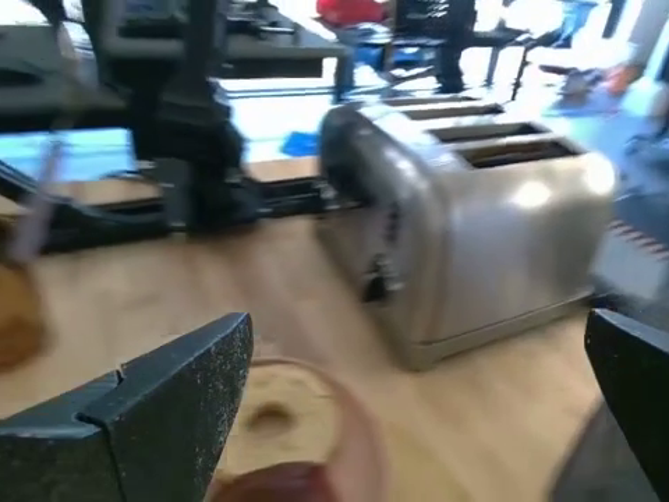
distance from camera to point (268, 73)	37.1 inches
dist point (268, 73) to point (452, 102)	20.6 inches
nearer to lens (point (452, 102) / point (152, 410))	Point (152, 410)
point (176, 445) distance to camera	3.0 inches
measured depth of point (436, 300)	15.5 inches
point-to-point distance point (176, 445)–point (462, 45)	118.8 inches
nearest to cam (point (460, 451)|point (462, 45))	Point (460, 451)
